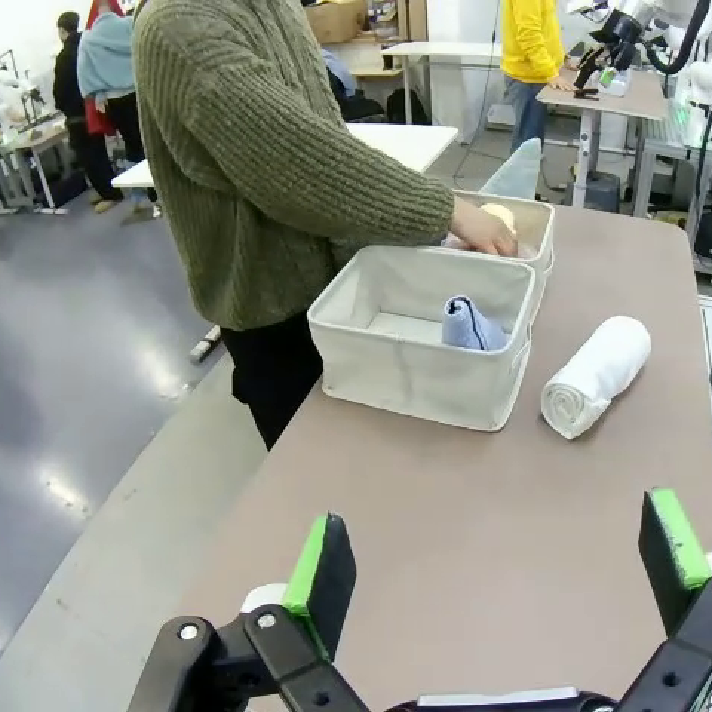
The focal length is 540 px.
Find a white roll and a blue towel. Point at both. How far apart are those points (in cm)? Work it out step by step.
White roll: at (610, 359), depth ≈ 71.8 cm
Blue towel: at (467, 330), depth ≈ 64.3 cm
Difference across the image ≈ 20.5 cm
Depth difference = 71.8 - 64.3 = 7.5 cm
Distance = √(difference across the image² + depth difference²) = √(20.5² + 7.5²) = 21.8 cm
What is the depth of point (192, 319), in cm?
247.3
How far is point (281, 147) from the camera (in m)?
0.612
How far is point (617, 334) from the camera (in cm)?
75.7
